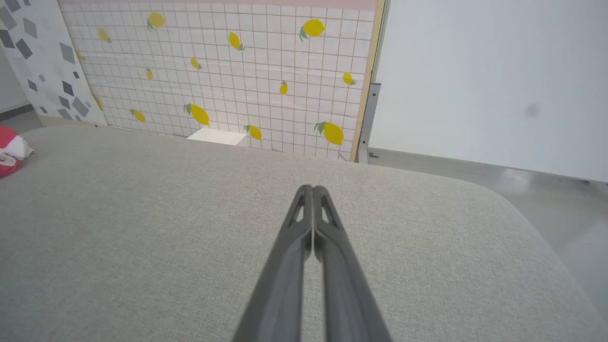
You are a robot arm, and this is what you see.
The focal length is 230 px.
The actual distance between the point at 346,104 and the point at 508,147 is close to 657 mm.
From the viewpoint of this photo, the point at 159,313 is 199 mm away.
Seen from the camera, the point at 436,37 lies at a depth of 737 mm.
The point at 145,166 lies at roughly 368 mm from the camera.
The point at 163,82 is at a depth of 864 mm.
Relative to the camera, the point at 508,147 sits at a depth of 866 mm.
